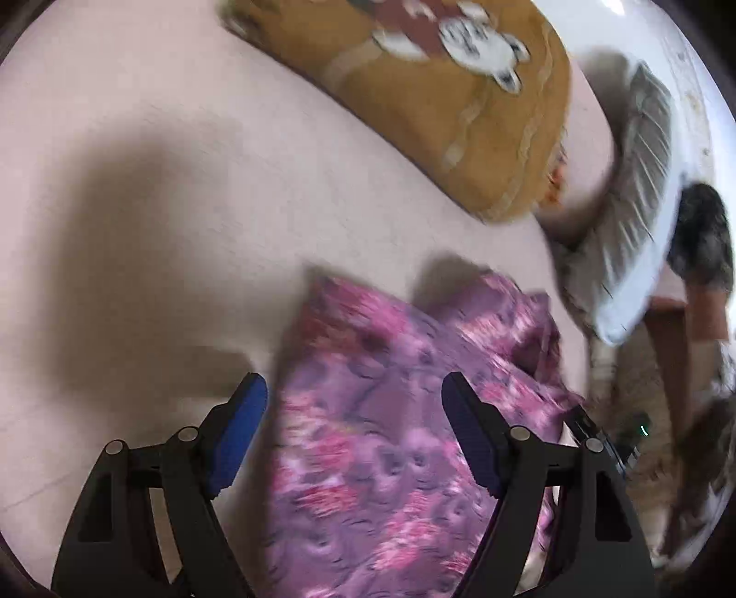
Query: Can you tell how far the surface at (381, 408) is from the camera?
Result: Maybe 12.8 cm.
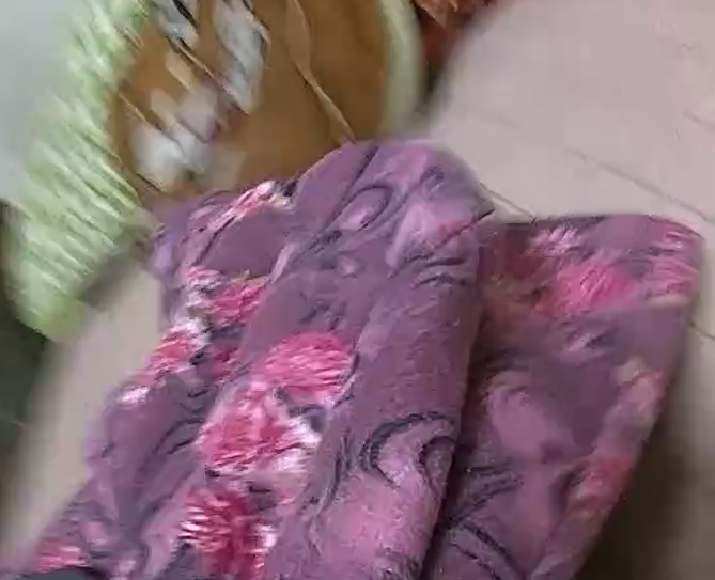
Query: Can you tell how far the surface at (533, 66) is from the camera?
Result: Maybe 32.1 cm.
